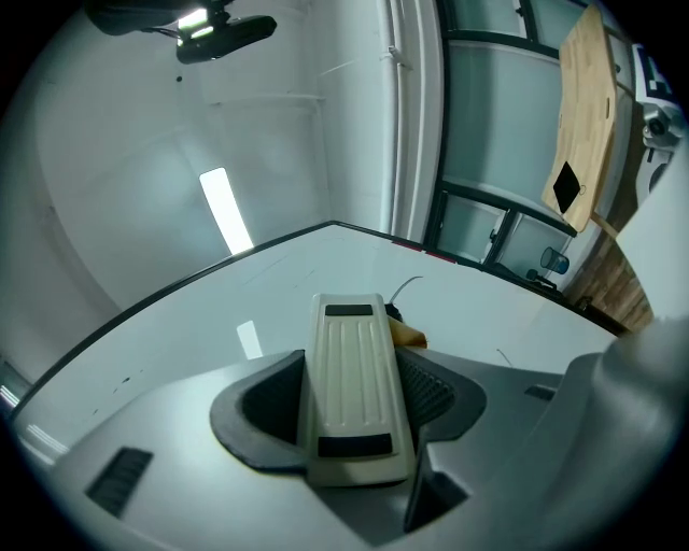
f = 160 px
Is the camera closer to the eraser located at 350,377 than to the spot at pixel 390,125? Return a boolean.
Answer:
True
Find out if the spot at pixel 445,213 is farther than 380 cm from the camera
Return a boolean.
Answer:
False
